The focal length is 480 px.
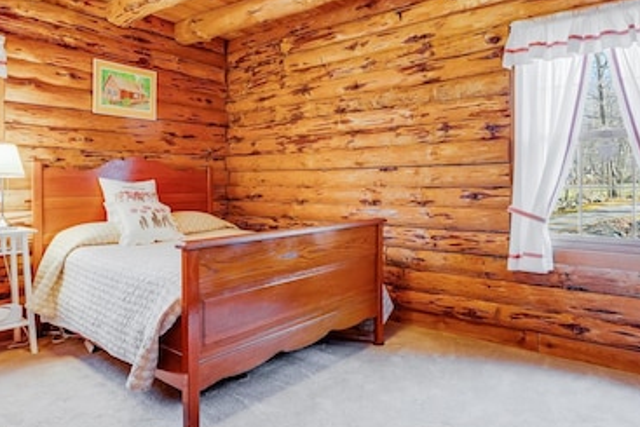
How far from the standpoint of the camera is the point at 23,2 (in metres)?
3.47

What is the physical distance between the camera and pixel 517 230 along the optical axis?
3011 mm

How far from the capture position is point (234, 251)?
2.33 meters

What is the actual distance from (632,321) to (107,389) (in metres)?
2.92

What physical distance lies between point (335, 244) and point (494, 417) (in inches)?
49.1

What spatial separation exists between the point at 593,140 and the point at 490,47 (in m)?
0.88

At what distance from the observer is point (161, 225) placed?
3.67 metres

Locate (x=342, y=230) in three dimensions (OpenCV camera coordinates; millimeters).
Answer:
(149, 100, 3013)

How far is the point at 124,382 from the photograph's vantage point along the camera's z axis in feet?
9.15

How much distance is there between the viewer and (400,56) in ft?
11.6

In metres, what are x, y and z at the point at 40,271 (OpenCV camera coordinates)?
(-1.91, 0.38, 3.47)

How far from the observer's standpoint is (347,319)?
3.06m

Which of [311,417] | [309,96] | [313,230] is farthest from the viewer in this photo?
[309,96]

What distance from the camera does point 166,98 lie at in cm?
435

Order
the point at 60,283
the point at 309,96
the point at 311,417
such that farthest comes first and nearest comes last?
the point at 309,96
the point at 60,283
the point at 311,417

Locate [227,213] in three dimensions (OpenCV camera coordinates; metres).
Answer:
(-0.91, -0.02, 4.90)

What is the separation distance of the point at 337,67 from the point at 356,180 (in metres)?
0.95

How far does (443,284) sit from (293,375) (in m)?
1.27

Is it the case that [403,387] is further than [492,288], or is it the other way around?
[492,288]

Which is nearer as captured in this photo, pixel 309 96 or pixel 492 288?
pixel 492 288

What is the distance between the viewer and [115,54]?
399 cm

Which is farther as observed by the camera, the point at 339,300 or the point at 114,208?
the point at 114,208

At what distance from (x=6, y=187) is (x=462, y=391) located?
3.23 meters
